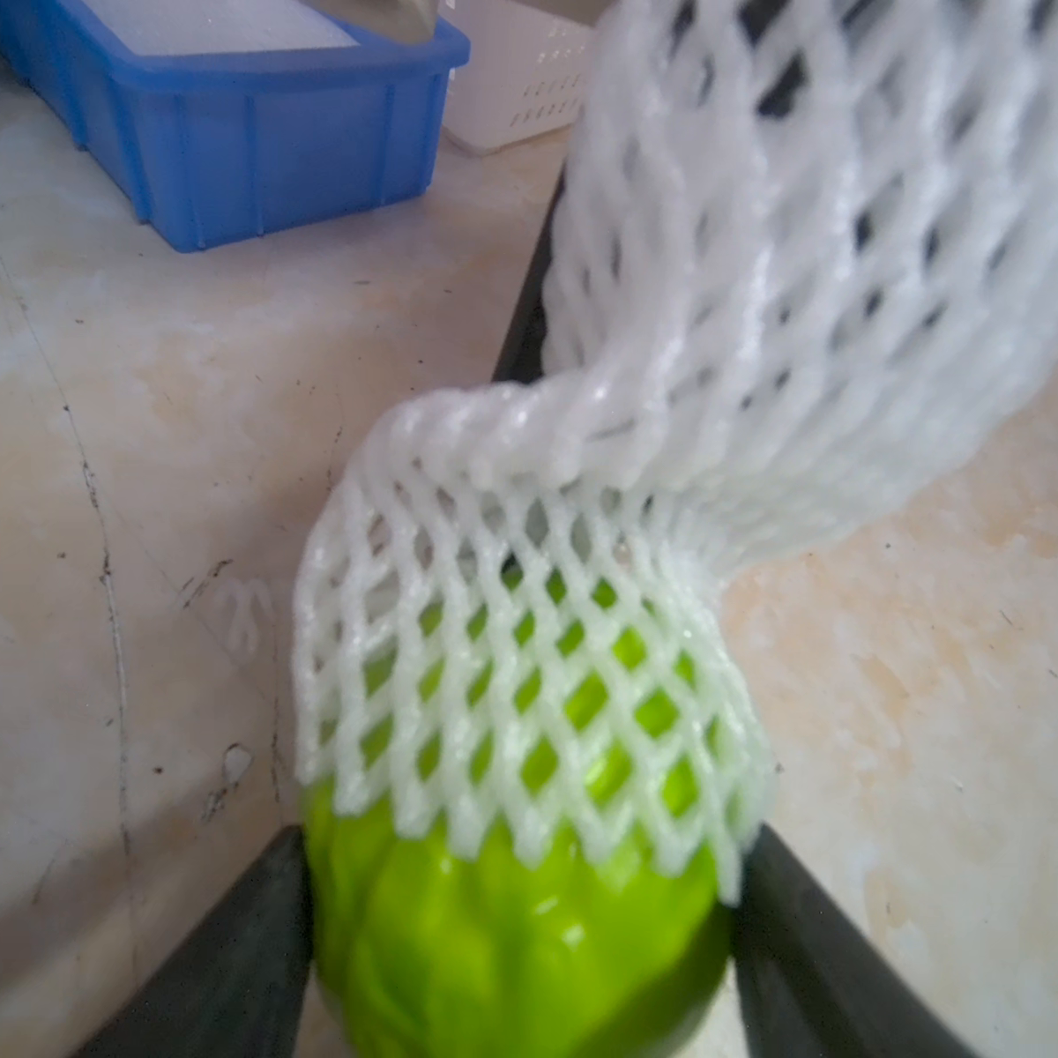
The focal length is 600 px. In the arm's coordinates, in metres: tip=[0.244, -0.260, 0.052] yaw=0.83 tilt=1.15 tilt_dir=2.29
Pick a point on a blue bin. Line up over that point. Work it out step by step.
Blue bin: pixel (249, 145)
Spot straight below the gripper: (521, 859)
Gap right in the image ≈ -0.094 m
Gap up in the image ≈ 0.197 m
Image right, in the arm's axes = (cos(yaw), sin(yaw)) = (cos(0.83), sin(0.83)) = (0.675, 0.738)
Image up, in the arm's axes = (-sin(yaw), cos(yaw)) = (-0.738, 0.675)
Move = gap right · image right + gap up · image up = -0.094 · (0.675, 0.738) + 0.197 · (-0.738, 0.675) = (-0.209, 0.064) m
Target = tip + move = (0.244, -0.260) + (-0.209, 0.064) = (0.035, -0.196) m
Length of the move = √((-0.209)² + 0.064²) = 0.219 m
Lined up to begin with (within 0.02 m)? 0.219 ≥ 0.02, so no
